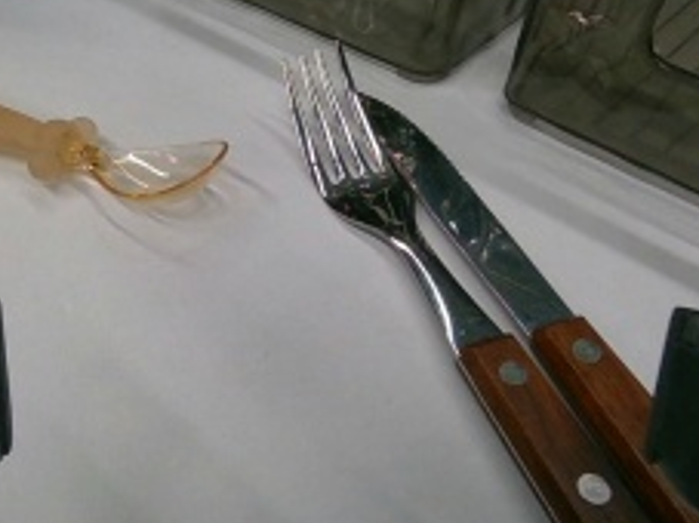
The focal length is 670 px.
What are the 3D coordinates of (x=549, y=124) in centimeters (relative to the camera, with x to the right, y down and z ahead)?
(5.9, -4.1, 21.3)

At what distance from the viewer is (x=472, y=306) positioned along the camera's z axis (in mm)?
161

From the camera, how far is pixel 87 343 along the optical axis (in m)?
0.151

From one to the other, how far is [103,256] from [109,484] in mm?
64

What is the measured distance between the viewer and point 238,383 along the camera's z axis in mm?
147

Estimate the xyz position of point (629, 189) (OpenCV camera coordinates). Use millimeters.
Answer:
(77, -20, 198)

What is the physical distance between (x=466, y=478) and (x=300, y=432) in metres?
0.034

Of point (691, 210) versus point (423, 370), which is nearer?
point (423, 370)

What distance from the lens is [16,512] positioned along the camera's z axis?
12.3 centimetres

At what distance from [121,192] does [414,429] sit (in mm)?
102

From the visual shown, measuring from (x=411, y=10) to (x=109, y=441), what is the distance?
156mm

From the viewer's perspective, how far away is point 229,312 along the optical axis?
16.0 cm

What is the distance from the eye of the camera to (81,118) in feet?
0.634

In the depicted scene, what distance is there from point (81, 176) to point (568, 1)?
0.467 ft

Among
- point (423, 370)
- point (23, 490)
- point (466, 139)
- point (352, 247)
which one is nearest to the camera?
point (23, 490)

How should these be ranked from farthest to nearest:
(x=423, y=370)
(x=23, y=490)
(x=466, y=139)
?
1. (x=466, y=139)
2. (x=423, y=370)
3. (x=23, y=490)

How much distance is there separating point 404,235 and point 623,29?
76 millimetres

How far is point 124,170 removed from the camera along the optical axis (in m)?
0.191

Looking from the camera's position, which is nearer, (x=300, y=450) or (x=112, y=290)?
(x=300, y=450)

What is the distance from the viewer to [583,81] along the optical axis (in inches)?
7.72

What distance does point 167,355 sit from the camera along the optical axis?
0.494 ft

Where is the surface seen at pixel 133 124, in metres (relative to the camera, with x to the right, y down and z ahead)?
(-0.069, -0.044, 0.206)

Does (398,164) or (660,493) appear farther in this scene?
(398,164)
